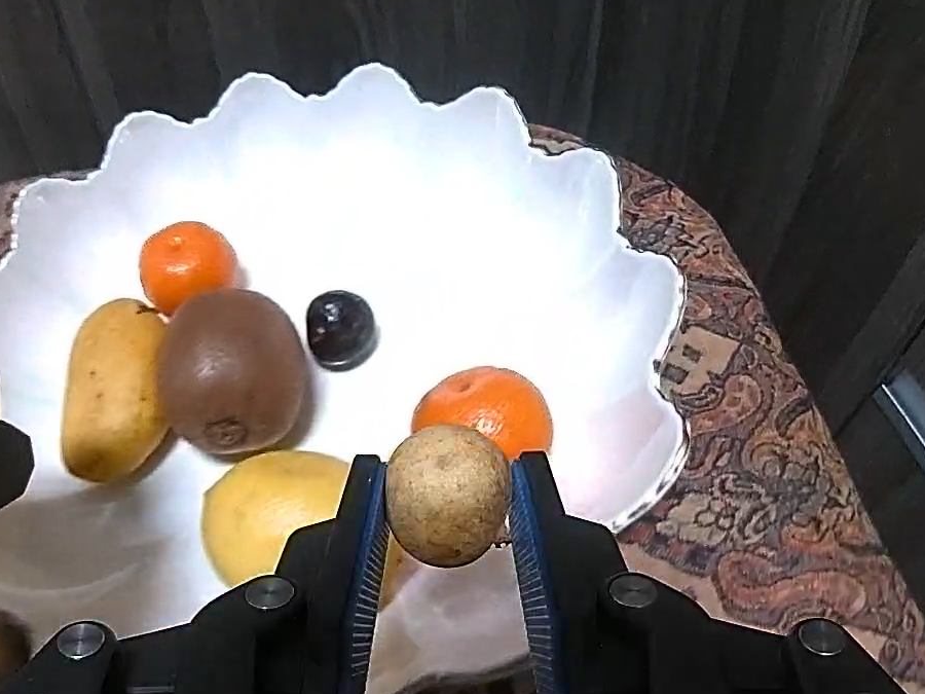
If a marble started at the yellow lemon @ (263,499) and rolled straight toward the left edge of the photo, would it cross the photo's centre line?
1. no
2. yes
1. no
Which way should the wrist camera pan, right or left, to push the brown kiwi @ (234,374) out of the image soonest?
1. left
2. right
2. right
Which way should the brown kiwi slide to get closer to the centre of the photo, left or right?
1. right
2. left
1. right
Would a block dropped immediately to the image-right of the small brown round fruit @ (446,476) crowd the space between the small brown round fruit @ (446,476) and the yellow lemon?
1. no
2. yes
1. no
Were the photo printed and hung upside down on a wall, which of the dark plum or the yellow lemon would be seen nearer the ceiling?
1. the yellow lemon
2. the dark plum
1. the yellow lemon
